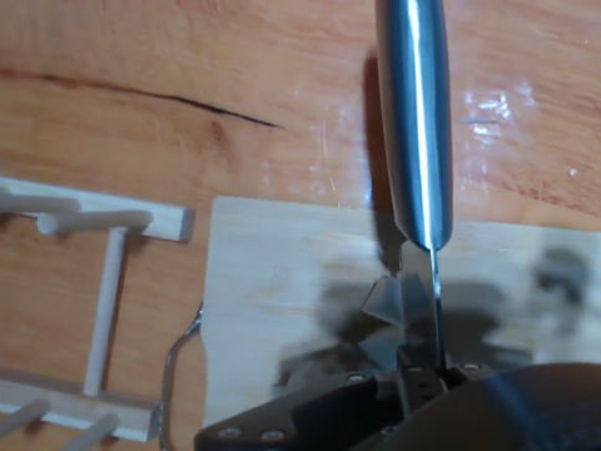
Can you tell how far pixel (x=481, y=197) is from the camera (m)? Roughly is fine.
Answer: 0.32 metres.
Work out how far pixel (x=520, y=189) is from pixel (x=142, y=67). Report lengths in m. Roughly is fine.
Answer: 0.23 metres.
Pixel (x=537, y=361) to pixel (x=26, y=20), how far (m)? Roughly is fine.
Answer: 0.36 metres.
Please report the distance between the lens and pixel (x=520, y=189). Report lengths in m. Roughly is fine.
Answer: 0.32 metres.
